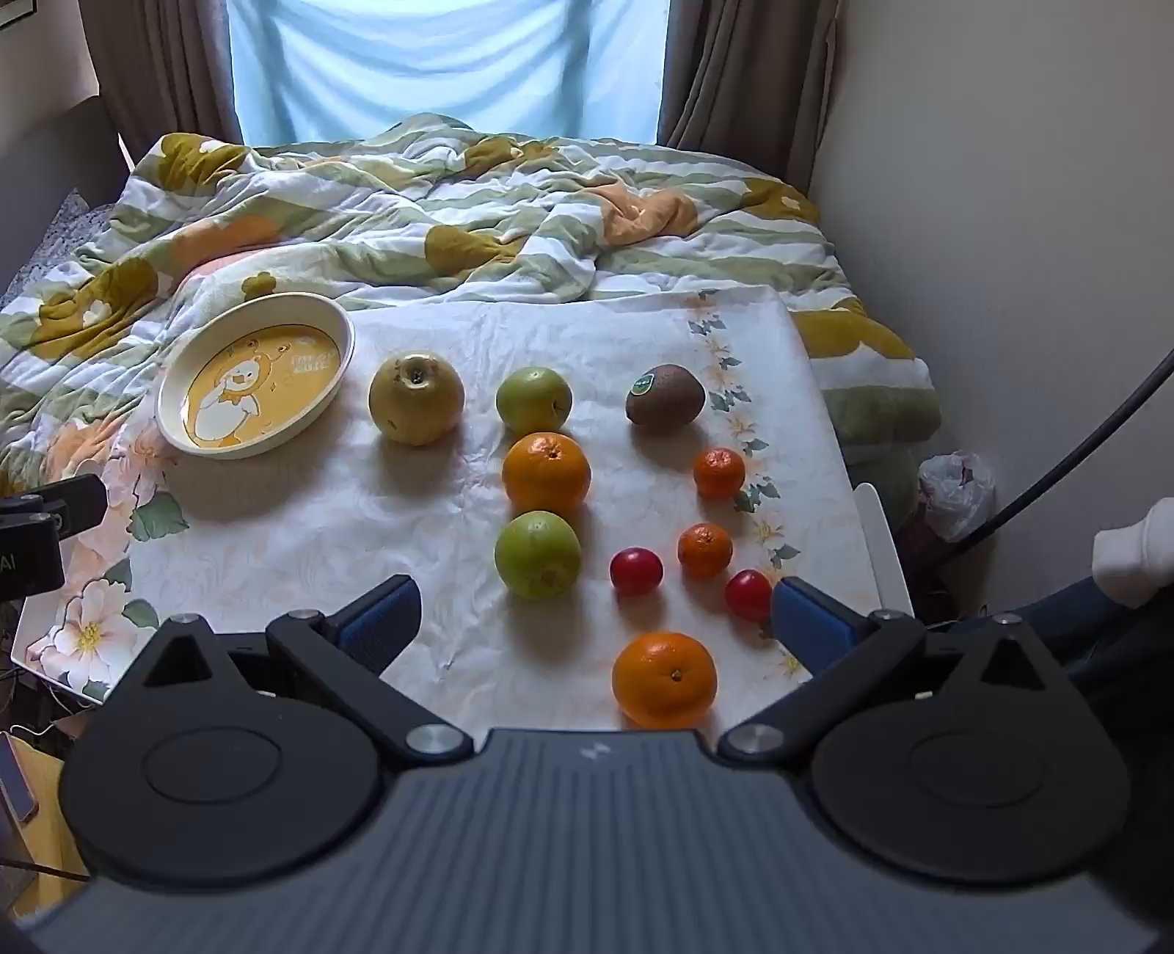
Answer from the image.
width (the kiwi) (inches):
2
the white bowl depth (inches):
18
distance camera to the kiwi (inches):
16
